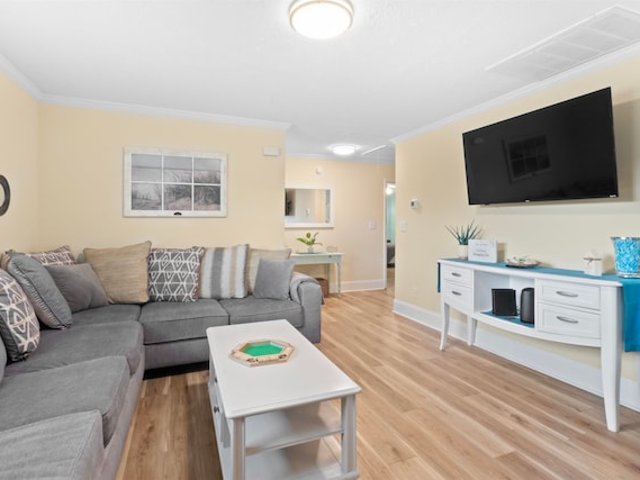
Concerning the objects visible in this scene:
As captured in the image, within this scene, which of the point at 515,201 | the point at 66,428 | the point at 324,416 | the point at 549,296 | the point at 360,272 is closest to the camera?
the point at 66,428

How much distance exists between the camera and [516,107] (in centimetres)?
301

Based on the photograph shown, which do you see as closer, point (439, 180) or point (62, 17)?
point (62, 17)

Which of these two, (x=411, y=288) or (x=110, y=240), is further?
(x=411, y=288)

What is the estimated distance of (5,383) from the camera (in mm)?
1459

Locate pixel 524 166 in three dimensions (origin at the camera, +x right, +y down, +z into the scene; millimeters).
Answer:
(1626, -581, 2729)

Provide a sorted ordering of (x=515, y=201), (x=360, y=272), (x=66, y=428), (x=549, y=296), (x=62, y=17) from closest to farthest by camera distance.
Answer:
(x=66, y=428), (x=62, y=17), (x=549, y=296), (x=515, y=201), (x=360, y=272)

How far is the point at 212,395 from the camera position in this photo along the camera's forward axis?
2.10 metres

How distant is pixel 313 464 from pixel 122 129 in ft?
11.2

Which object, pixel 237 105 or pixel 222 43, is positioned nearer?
pixel 222 43

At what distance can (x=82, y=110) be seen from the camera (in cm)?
324

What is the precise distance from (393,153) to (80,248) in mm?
4419

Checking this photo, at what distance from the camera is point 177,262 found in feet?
10.2

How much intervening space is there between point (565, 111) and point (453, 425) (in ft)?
7.20

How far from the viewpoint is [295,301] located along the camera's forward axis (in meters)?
3.12

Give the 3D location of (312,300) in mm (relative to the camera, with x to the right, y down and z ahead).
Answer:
(-72, 550, 3099)

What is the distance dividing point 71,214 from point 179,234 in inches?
38.3

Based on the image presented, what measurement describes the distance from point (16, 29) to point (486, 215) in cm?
380

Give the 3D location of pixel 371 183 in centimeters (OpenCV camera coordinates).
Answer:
(92, -100, 608)

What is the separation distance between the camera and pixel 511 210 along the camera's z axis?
308 cm

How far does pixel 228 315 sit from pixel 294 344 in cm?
100

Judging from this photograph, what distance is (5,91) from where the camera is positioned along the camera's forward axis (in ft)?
8.26

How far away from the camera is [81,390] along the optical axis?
1.40 m
